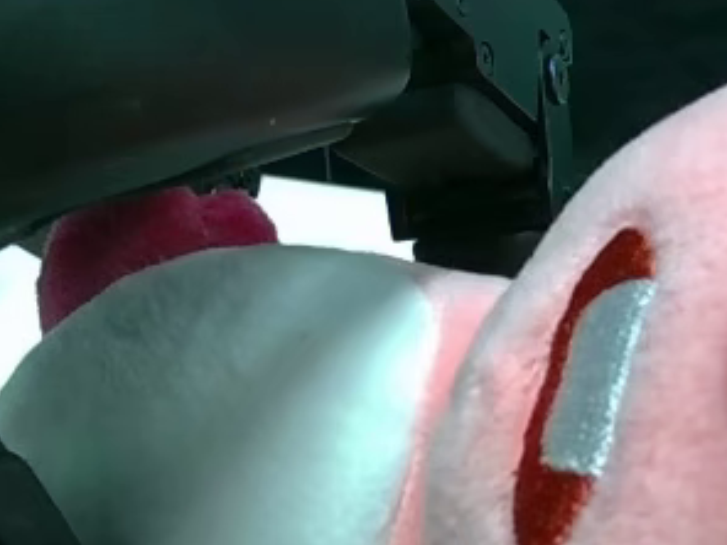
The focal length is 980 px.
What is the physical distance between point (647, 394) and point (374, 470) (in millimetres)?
27

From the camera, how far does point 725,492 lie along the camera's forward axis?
58 millimetres

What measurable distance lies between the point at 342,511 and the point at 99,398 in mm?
30

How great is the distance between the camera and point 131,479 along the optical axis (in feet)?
0.30

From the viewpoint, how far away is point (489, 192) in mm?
137

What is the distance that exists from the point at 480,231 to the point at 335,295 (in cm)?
4.9

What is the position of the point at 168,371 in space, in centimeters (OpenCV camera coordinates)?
(-1.9, 1.0, 9.6)

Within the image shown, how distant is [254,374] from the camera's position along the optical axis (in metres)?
0.09

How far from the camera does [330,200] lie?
0.44 metres

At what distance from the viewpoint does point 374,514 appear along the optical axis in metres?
0.08

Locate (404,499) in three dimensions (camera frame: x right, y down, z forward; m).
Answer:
(0.003, 0.019, 0.081)

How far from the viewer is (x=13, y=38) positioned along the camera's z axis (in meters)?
0.06

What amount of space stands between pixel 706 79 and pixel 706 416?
27.71 inches

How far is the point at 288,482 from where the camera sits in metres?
0.09

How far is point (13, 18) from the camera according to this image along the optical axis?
6.4cm

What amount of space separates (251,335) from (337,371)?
11 millimetres

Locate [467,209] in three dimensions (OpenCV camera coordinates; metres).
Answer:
(0.015, -0.009, 0.138)

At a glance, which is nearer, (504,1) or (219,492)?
(219,492)

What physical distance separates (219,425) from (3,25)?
4.1 centimetres
